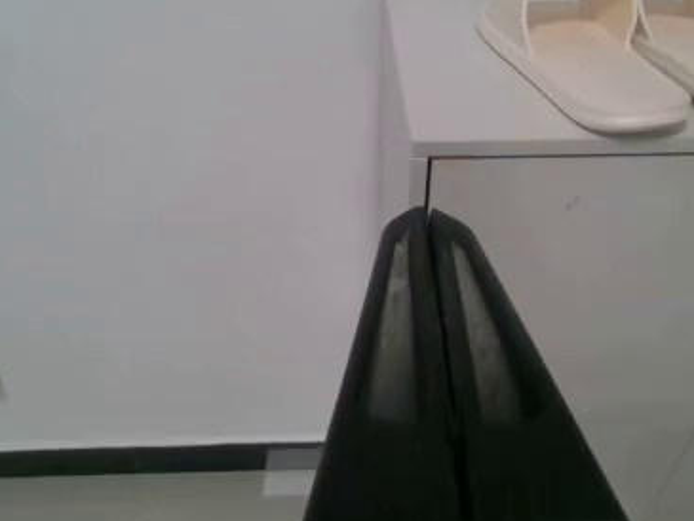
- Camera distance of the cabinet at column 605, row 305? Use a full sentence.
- Seen from the camera, the cabinet at column 605, row 305 lies at a depth of 453 mm.
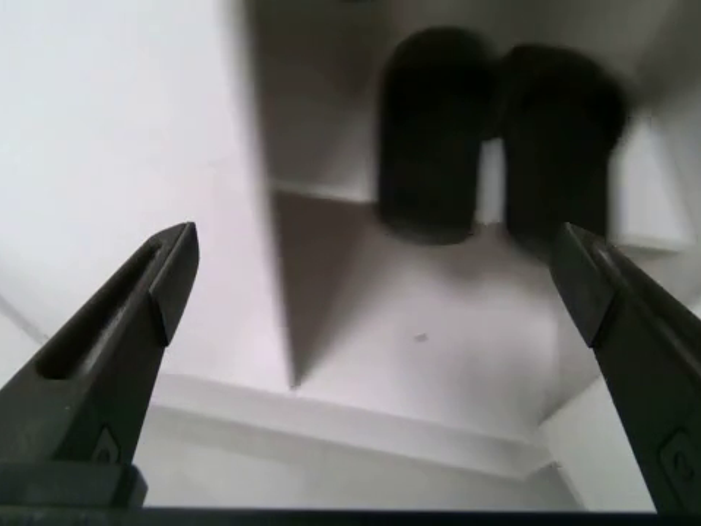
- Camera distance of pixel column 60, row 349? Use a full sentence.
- Seen from the camera, pixel column 60, row 349 lies at a depth of 81 mm.
